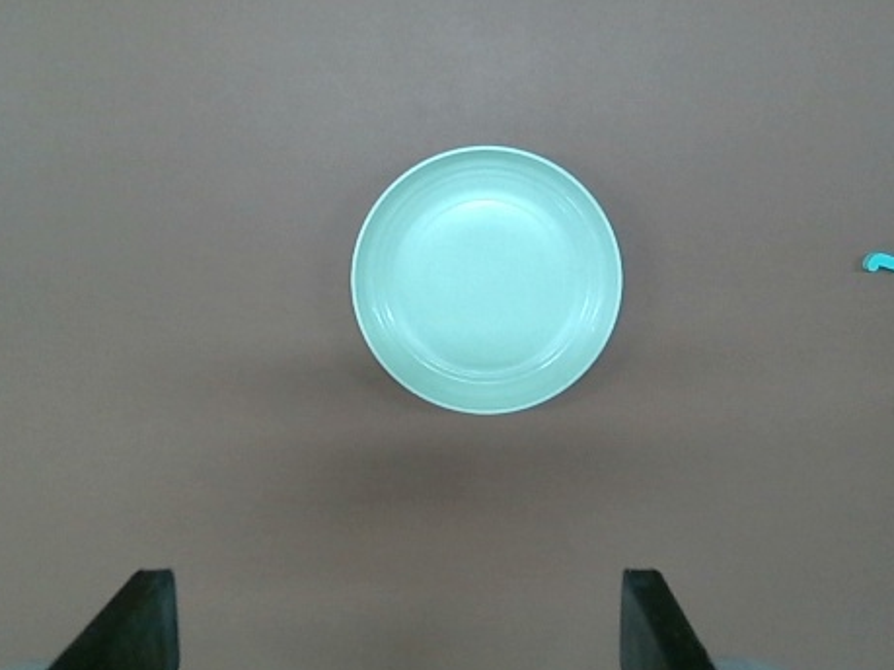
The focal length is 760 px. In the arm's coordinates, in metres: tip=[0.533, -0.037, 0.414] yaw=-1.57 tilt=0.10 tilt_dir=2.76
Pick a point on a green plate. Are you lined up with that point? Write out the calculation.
Green plate: pixel (485, 279)
Spot straight below the gripper: (454, 286)
Offset right in the picture ~ 0.024 m
Offset up in the picture ~ 0.005 m
Picture right, in the arm's axes = (cos(yaw), sin(yaw)) = (cos(-1.57), sin(-1.57)) = (0.001, -1.000)
Picture up, in the arm's axes = (-sin(yaw), cos(yaw)) = (1.000, 0.001)
Move = offset right * picture right + offset up * picture up = 0.024 * (0.001, -1.000) + 0.005 * (1.000, 0.001) = (0.005, -0.024) m
Target = tip + move = (0.533, -0.037) + (0.005, -0.024) = (0.538, -0.061) m
Distance to move = sqrt(0.005**2 + (-0.024)**2) = 0.025 m
Lined up (within 0.02 m)? 0.025 >= 0.02, so no
